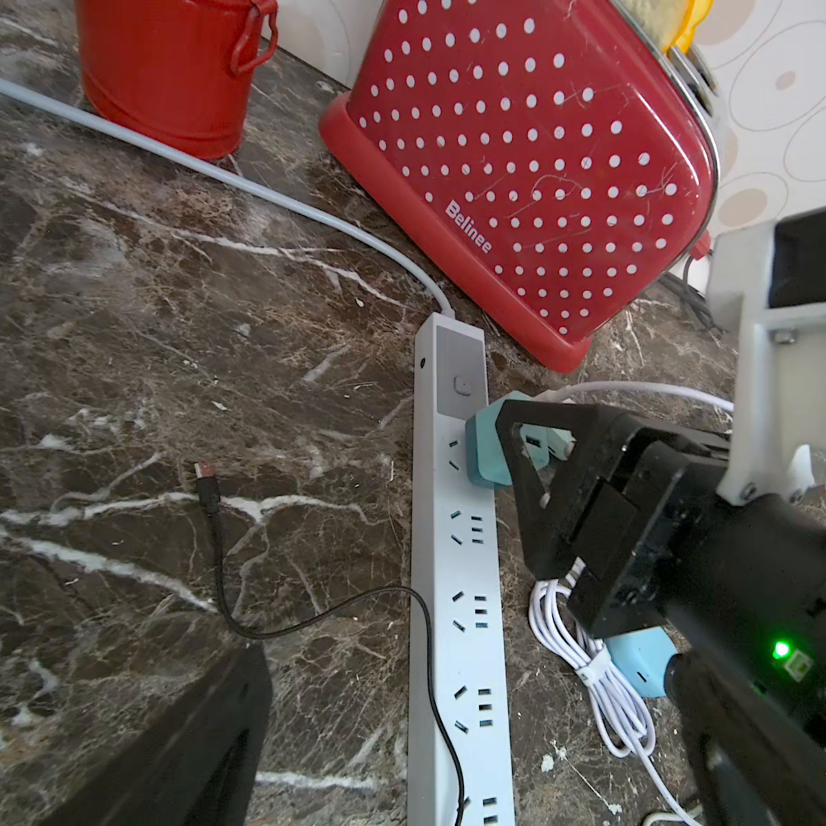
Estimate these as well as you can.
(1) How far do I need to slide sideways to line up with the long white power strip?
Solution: left by 0.006 m
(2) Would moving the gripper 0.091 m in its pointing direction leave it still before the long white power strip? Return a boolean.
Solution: true
